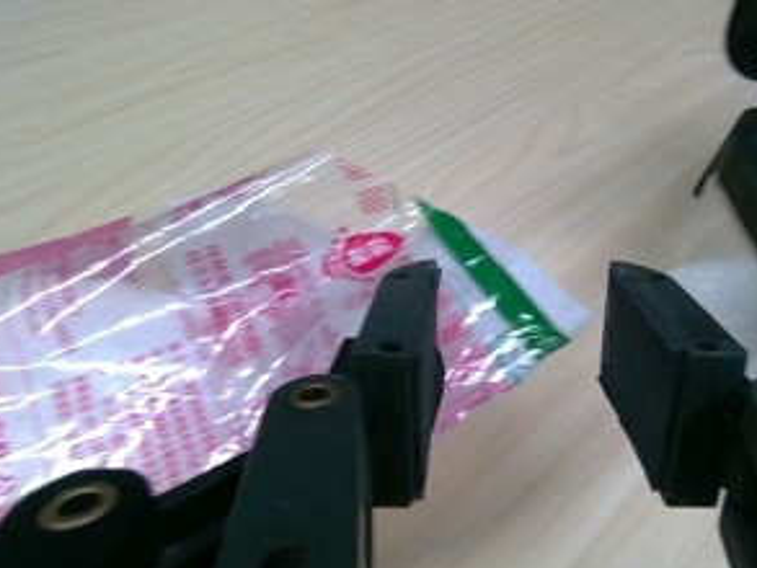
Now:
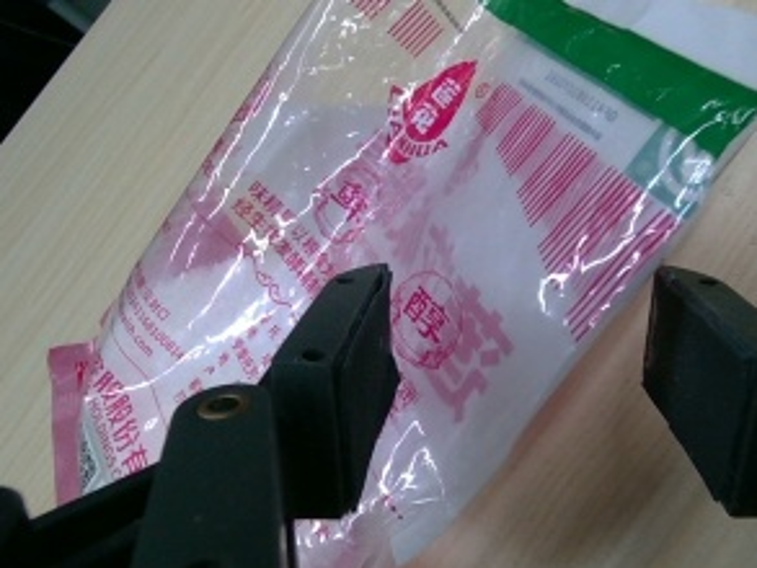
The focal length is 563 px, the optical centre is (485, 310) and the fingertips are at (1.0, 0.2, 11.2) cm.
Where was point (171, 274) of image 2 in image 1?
[94, 281]
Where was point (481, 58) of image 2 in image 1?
[408, 236]
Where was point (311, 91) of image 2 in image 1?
[285, 202]
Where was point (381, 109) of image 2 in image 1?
[327, 235]
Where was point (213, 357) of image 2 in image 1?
[107, 363]
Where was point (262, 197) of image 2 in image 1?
[213, 256]
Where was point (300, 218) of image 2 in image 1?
[241, 286]
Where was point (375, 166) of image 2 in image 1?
[313, 273]
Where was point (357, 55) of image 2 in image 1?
[328, 195]
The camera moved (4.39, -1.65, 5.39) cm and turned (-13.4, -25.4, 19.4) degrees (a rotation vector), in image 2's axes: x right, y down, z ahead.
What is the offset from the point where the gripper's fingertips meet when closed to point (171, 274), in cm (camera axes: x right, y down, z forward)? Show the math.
In image 1: (94, 281)
Lens distortion: small
Corrected for the turn = (94, 281) rotated by (13.4, 25.4, -19.4) degrees = (376, 237)
Shift in x = 376 - 171 = 205 px
Pixels from centre = 376 - 485 = -109 px
Depth = (focal length × move right - pixels from centre × move ahead) / shift = (563 × 4.39 - (-109) × 5.39) / 205 = (2471.57 - (-587.51)) / 205 = 3059.08 / 205 = 14.9 cm
Right of the camera = (x - centre x) × depth / focal length = (171 - 485) × 14.9 / 563 = -8.3 cm
Down from the camera = (y - centre y) × depth / focal length = (274 - 310) × 14.9 / 563 = -1.0 cm
From the fingertips = (right, down, depth) - fingertips = (-8.3, -1.0, 14.9) - (1.0, 0.2, 11.2) = (-9.3, -1.2, 3.7) cm
Between the fingers? no
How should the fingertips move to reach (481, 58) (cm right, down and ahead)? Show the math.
In image 1: (408, 236)
Lens distortion: small
Corrected for the turn = (408, 236) rotated by (13.4, 25.4, -19.4) degrees = (616, 80)
Shift in x = 616 - 481 = 135 px
Pixels from centre = 616 - 485 = 131 px
Depth = (focal length × move right - pixels from centre × move ahead) / shift = (563 × 4.39 - 131 × 5.39) / 135 = (2471.57 - 706.09) / 135 = 1765.48 / 135 = 13.1 cm
Right of the camera = (x - centre x) × depth / focal length = (481 - 485) × 13.1 / 563 = -0.1 cm
Down from the camera = (y - centre y) × depth / focal length = (58 - 310) × 13.1 / 563 = -5.9 cm
From the fingertips = (right, down, depth) - fingertips = (-0.1, -5.9, 13.1) - (1.0, 0.2, 11.2) = (-1.1, -6.1, 1.9) cm
Between the fingers? no
